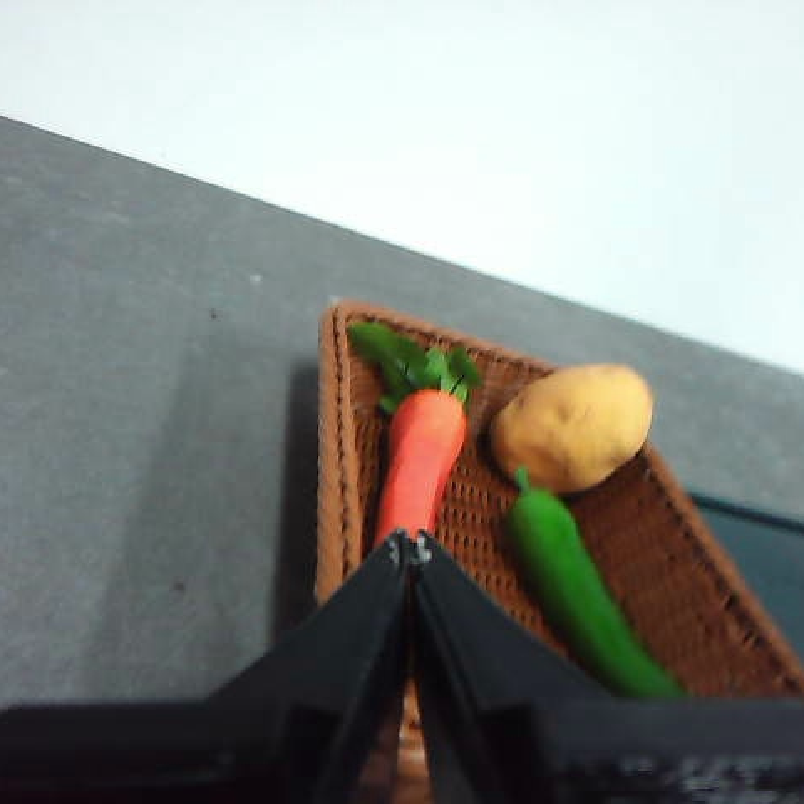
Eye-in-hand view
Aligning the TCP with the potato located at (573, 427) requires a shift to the right.
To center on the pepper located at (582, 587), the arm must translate right.
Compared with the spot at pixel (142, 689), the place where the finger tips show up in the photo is higher.
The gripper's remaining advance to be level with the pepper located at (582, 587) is 17.7 cm.
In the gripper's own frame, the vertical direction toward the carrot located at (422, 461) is down.
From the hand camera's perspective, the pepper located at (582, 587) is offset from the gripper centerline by 12.0 cm down.
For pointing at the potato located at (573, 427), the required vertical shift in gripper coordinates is down.
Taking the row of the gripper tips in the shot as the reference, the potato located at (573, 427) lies above it.
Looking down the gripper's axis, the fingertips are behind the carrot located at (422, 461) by 21.5 cm.
